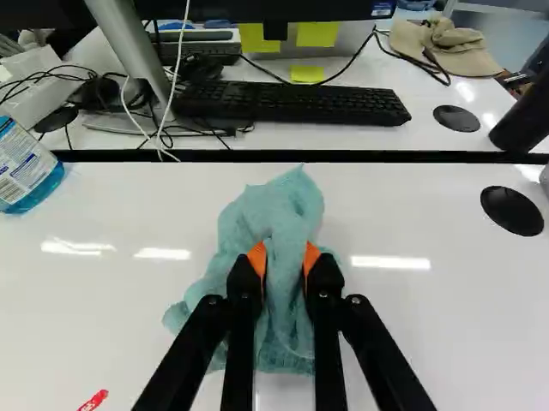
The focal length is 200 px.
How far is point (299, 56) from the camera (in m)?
0.54
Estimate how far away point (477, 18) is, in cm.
145.3
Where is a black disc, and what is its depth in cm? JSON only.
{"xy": [456, 119], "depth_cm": 39.9}
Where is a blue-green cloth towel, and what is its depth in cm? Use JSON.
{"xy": [279, 213], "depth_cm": 17.1}
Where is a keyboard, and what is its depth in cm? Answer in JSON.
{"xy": [269, 102], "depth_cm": 38.0}
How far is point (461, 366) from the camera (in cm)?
19.2
